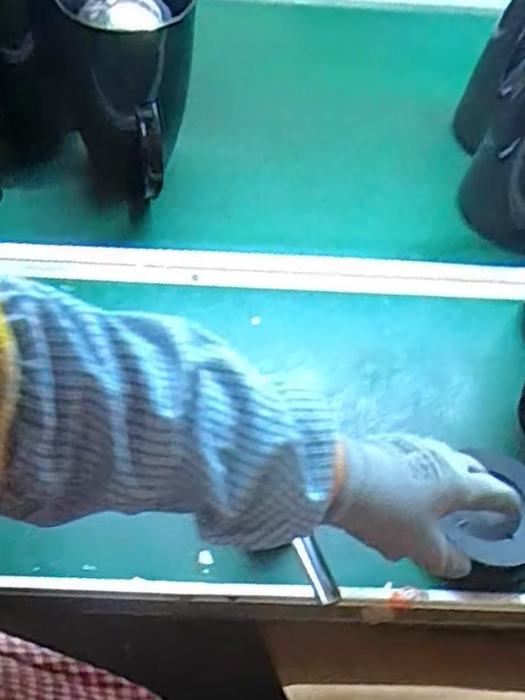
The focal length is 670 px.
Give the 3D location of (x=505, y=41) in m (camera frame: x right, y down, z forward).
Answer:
(0.261, -0.324, 0.886)

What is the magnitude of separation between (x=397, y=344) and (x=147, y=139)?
13.25 inches

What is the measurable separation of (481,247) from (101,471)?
649mm

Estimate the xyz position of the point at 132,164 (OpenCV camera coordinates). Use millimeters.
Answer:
(-149, -192, 785)

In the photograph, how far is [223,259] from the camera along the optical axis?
29.21 inches

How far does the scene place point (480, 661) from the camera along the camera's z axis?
2.313ft

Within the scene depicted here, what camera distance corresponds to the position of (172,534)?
1.720ft

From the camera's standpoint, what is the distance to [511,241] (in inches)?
33.94

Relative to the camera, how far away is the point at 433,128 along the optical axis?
97.5 cm

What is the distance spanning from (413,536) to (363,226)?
537 mm

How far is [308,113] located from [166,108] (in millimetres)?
258

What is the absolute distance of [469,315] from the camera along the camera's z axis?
2.472 feet

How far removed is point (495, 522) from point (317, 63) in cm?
72.8

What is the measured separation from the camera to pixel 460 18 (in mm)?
1070

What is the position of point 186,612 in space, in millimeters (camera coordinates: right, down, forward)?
(-80, 275, 650)

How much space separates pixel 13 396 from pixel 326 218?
63.3cm

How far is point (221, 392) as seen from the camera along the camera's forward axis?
37.3 centimetres

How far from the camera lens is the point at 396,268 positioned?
77.0 cm
